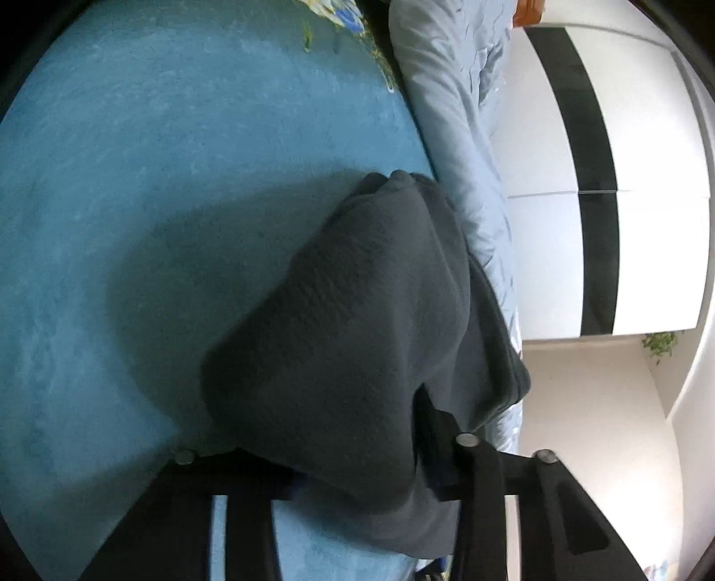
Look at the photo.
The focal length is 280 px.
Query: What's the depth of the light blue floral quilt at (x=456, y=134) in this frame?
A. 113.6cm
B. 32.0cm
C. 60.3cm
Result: B.
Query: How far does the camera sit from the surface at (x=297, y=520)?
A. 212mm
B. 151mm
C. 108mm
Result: C.
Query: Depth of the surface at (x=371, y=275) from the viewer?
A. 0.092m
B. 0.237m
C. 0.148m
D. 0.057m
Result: A.
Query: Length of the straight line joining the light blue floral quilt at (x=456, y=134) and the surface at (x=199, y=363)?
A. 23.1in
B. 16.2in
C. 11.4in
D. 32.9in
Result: B.
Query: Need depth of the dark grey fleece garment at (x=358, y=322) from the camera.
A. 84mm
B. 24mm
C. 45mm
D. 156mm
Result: A.
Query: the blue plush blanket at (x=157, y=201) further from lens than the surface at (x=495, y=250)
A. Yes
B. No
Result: B.
